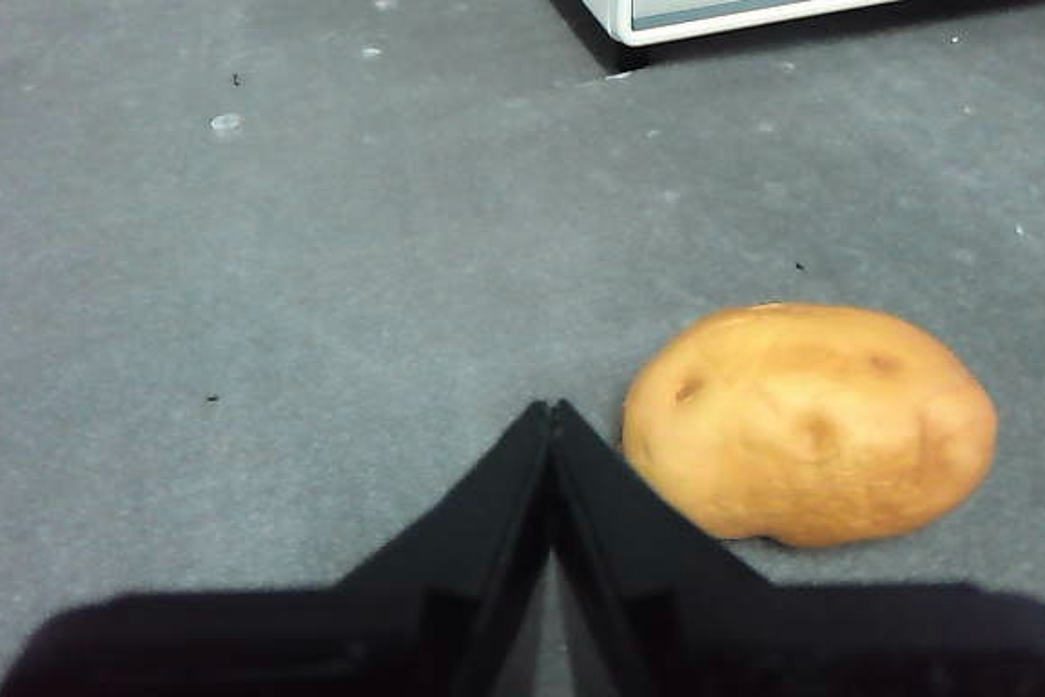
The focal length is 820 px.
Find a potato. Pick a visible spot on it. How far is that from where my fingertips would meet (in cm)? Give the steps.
Where the fingertips would meet: pixel (555, 460), depth ≈ 12.3 cm
Potato: pixel (808, 423), depth ≈ 19.9 cm
Ahead = object depth − fingertip depth = 19.9 − 12.3 = 7.6 cm
Right of the fingertips ≈ 6.1 cm
Down from the fingertips ≈ 0.9 cm
Straight-line distance = √(ahead² + right² + down²) = √(7.6² + 6.1² + 0.9²) = 9.8 cm
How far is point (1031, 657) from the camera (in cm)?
5.1
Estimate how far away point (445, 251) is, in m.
0.336
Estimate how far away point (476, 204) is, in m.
0.360
